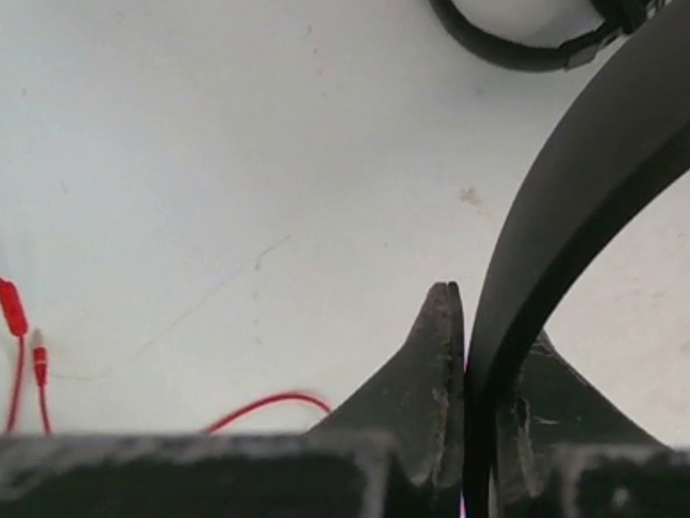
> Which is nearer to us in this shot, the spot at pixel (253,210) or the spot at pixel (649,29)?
The spot at pixel (649,29).
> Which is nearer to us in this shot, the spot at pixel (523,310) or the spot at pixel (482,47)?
The spot at pixel (523,310).
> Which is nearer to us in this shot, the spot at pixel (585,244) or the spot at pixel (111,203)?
The spot at pixel (585,244).
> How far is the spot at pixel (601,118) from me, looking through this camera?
Around 0.085 m.
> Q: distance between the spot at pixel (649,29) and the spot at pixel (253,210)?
Around 0.418 m.
